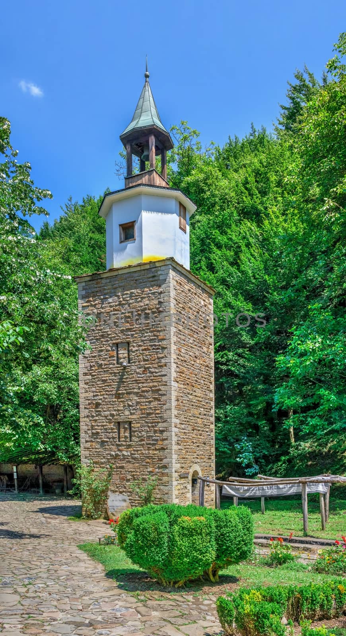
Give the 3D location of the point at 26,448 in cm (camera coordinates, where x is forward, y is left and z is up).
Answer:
(2164, 677, -604)

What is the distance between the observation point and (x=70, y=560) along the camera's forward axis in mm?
7961

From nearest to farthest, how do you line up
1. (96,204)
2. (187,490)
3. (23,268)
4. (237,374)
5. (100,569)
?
(100,569), (23,268), (187,490), (237,374), (96,204)

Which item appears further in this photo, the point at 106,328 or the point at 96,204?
the point at 96,204

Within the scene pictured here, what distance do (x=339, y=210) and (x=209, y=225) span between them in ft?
38.1

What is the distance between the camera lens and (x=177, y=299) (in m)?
12.4

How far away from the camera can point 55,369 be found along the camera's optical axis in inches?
672

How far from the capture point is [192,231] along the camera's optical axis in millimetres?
25000

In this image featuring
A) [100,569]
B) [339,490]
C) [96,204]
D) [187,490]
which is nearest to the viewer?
[100,569]

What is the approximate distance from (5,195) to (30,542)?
700cm

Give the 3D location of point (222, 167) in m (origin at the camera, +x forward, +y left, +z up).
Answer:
(30.27, -3.17, 9.68)

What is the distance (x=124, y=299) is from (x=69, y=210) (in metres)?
29.0

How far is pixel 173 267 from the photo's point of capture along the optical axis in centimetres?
1234

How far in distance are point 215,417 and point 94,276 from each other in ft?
29.3

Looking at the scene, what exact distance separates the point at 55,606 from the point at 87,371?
7.89 metres

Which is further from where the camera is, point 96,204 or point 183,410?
point 96,204

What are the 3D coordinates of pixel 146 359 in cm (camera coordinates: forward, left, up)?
(1209, 69, -106)

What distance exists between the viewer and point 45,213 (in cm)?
1034

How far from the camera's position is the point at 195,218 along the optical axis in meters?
26.1

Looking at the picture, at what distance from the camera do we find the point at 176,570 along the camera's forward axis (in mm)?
5938

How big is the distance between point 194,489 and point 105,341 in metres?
4.60

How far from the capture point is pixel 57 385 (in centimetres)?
1723

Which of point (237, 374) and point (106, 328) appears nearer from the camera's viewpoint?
point (106, 328)
